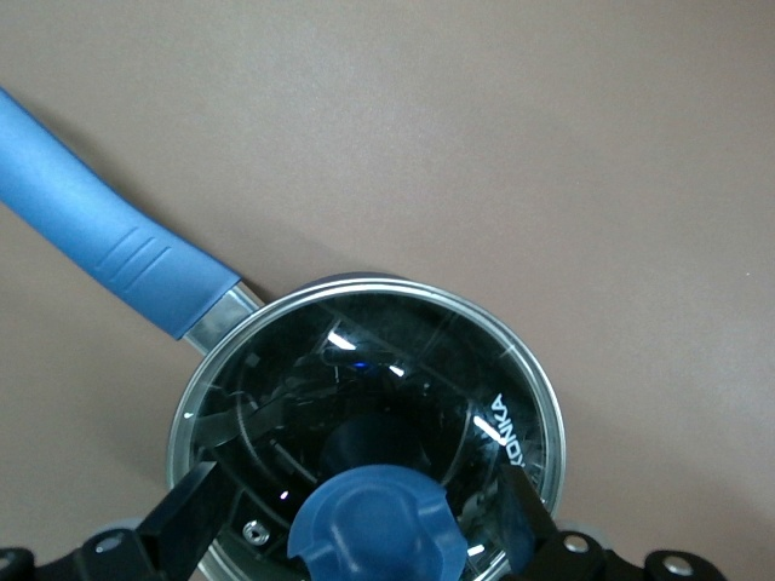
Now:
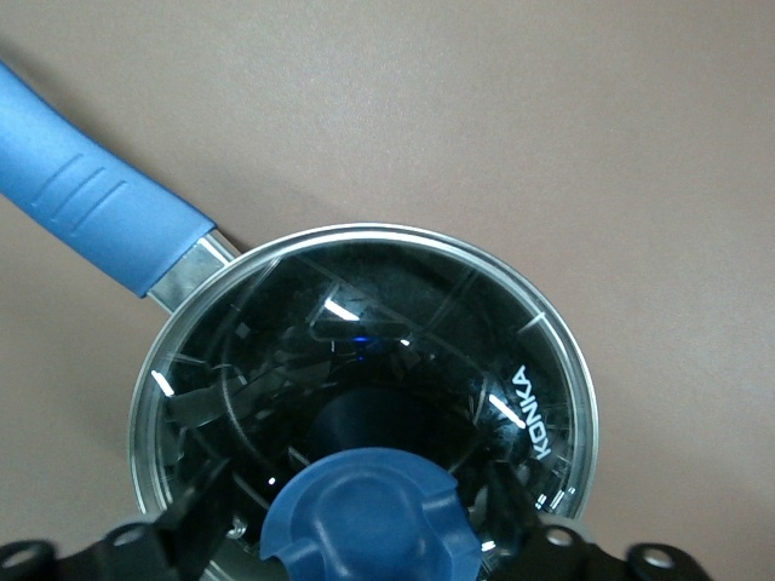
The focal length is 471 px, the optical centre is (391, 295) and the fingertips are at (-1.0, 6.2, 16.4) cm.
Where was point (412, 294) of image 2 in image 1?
[405, 328]
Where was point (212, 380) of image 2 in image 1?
[229, 405]
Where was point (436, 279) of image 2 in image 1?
[426, 315]
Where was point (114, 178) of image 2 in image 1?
[162, 245]
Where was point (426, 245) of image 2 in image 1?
[419, 295]
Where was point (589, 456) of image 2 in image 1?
[558, 465]
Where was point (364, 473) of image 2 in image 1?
[371, 486]
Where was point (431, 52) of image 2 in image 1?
[420, 119]
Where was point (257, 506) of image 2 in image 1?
[266, 516]
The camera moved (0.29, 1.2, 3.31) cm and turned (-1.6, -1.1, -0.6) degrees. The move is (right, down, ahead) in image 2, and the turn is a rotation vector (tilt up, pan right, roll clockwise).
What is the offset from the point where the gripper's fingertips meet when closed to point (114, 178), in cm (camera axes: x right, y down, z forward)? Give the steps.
Match in image 1: (162, 245)
Lens distortion: small
Corrected for the turn = (162, 245) rotated by (1.6, 1.1, 0.6) degrees = (173, 230)
Disparity in x = 173 − 114 = 59 px
Pixels from centre = 173 − 391 = -218 px
Depth = (focal length × move right − pixels from centre × move ahead) ÷ disparity = (471 × 0.29 − (-218) × 3.31) ÷ 59 = (136.59 − (-721.58)) ÷ 59 = 858.17 ÷ 59 = 14.5 cm
Right of the camera = (x − centre x) × depth ÷ focal length = (114 − 391) × 14.5 ÷ 471 = -8.5 cm
Down from the camera = (y − centre y) × depth ÷ focal length = (178 − 295) × 14.5 ÷ 471 = -3.6 cm
From the fingertips = (right, down, depth) − fingertips = (-8.5, -3.6, 14.5) − (-1.0, 6.2, 16.4) = (-7.5, -9.8, -1.9) cm
Between the fingers? no
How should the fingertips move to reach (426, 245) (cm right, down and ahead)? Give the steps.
Match in image 1: (419, 295)
Lens distortion: small
Corrected for the turn = (419, 295) rotated by (1.6, 1.1, 0.6) degrees = (428, 282)
Disparity in y = 282 − 245 = 37 px
Pixels from centre = 282 − 295 = -13 px
Depth = (focal length × move down − pixels from centre × move ahead) ÷ disparity = (471 × 1.2 − (-13) × 3.31) ÷ 37 = (565.2 − (-43.03)) ÷ 37 = 608.23 ÷ 37 = 16.4 cm
Right of the camera = (x − centre x) × depth ÷ focal length = (426 − 391) × 16.4 ÷ 471 = 1.2 cm
Down from the camera = (y − centre y) × depth ÷ focal length = (245 − 295) × 16.4 ÷ 471 = -1.7 cm
From the fingertips = (right, down, depth) − fingertips = (1.2, -1.7, 16.4) − (-1.0, 6.2, 16.4) = (2.2, -7.9, 0.0) cm
Between the fingers? no
